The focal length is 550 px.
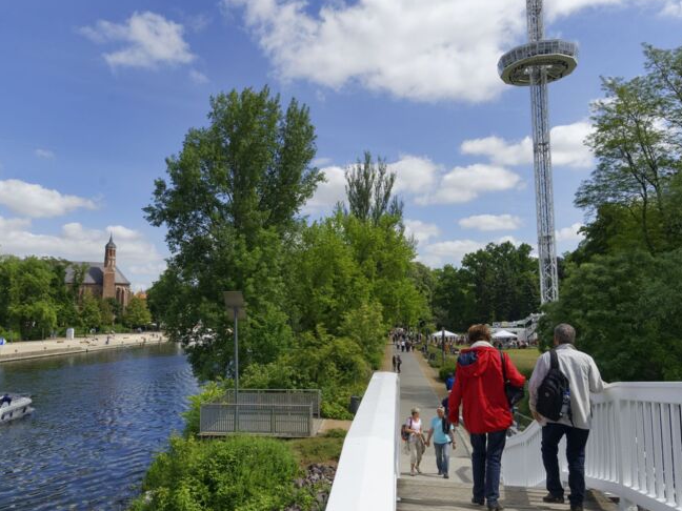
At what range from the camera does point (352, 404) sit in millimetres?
19410

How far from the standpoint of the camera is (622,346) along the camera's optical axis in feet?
65.4

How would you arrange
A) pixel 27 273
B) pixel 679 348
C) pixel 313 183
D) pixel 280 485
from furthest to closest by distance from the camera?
pixel 27 273
pixel 313 183
pixel 679 348
pixel 280 485

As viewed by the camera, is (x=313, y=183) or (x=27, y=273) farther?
(x=27, y=273)

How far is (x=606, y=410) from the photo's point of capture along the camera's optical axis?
206 inches

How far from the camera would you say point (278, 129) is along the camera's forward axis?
3035cm

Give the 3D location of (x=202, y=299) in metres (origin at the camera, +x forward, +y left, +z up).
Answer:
(26.08, 6.71, -2.11)

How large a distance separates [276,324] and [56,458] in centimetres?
1101

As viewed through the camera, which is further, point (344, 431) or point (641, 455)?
point (344, 431)

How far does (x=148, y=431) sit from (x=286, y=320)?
349 inches

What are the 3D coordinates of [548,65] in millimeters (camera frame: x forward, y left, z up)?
(59605, -21925, 20162)

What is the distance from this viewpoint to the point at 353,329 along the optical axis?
88.8ft

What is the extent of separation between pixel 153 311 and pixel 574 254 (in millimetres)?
33867

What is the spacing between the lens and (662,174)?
2484 cm

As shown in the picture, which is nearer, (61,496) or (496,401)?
(496,401)

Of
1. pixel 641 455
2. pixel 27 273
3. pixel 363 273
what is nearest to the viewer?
pixel 641 455

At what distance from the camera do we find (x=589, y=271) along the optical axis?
2144cm

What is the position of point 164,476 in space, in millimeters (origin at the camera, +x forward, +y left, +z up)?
(12380, 4064, -5095)

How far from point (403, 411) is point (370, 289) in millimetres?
14100

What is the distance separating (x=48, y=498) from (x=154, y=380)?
104ft

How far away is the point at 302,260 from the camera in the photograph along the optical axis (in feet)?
112

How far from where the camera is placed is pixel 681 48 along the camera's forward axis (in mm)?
23107

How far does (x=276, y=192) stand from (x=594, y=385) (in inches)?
1035
